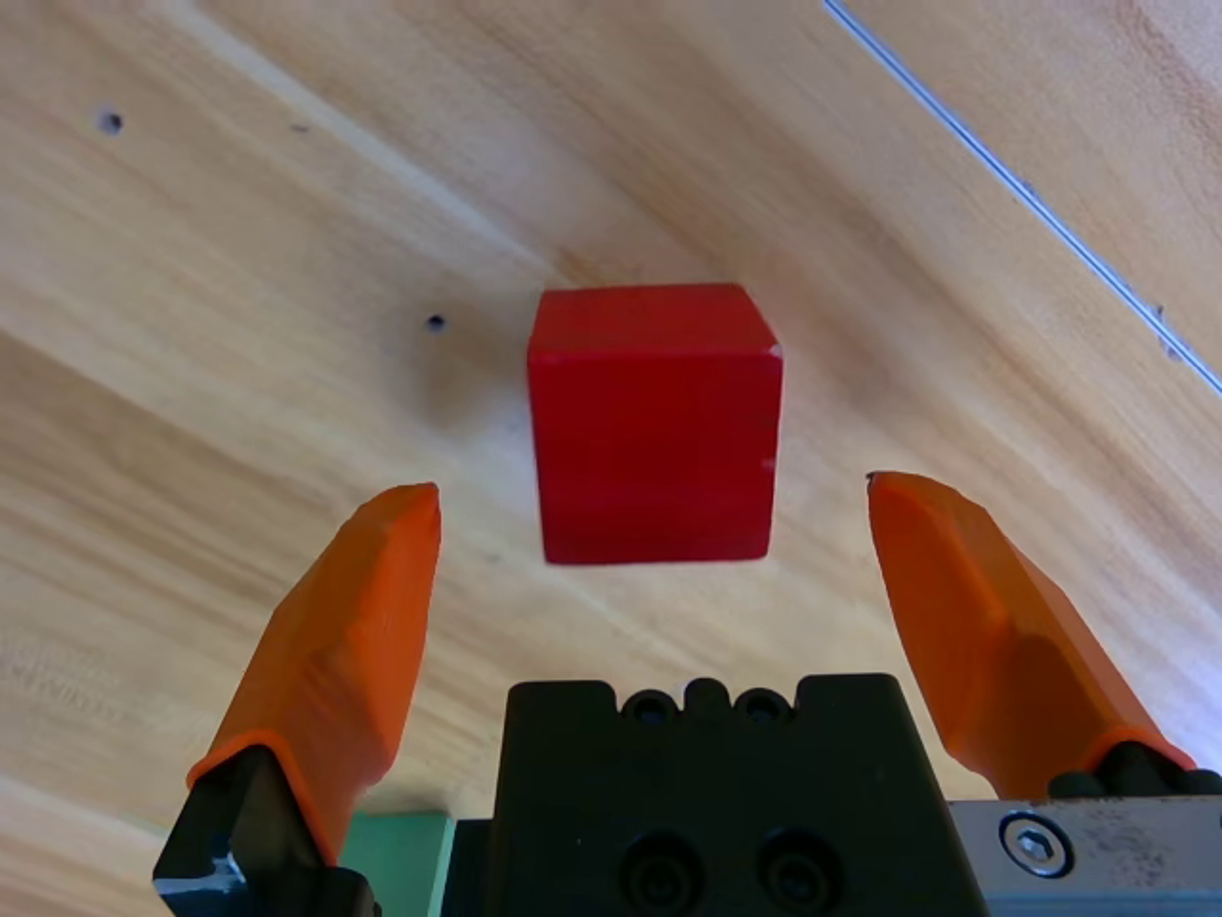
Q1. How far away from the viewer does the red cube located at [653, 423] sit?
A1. 12.1 cm from the camera.

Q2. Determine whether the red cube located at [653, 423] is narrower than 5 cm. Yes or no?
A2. yes

